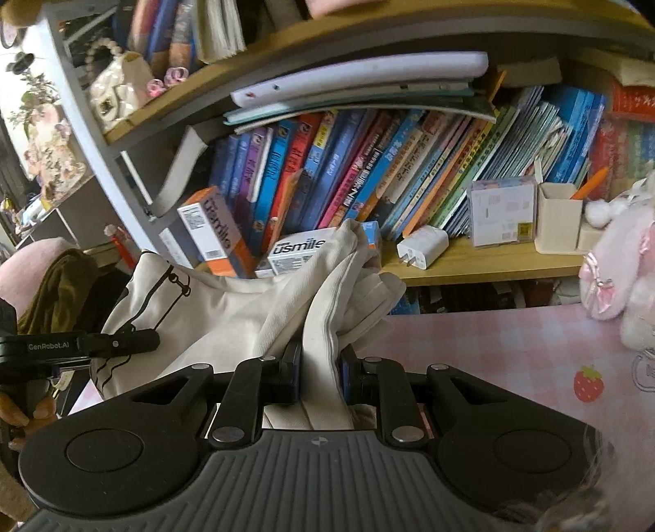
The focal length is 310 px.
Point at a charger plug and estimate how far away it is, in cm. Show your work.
Location: (424, 248)
Opposite edges: (410, 234), (437, 259)
Span in pixels = sqrt((437 - 410)^2 + (259 - 234)^2) = 37 px
Actual span ≈ 4.4 cm
Distance = focal length * actual span / span in pixels = 310 * 4.4 / 37 = 36.9 cm
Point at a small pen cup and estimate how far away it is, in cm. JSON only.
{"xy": [559, 221], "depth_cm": 25.9}
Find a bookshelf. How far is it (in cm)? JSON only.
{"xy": [471, 262], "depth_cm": 32.7}
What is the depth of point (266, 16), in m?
0.218
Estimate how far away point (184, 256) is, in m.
0.495
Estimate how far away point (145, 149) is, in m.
0.407
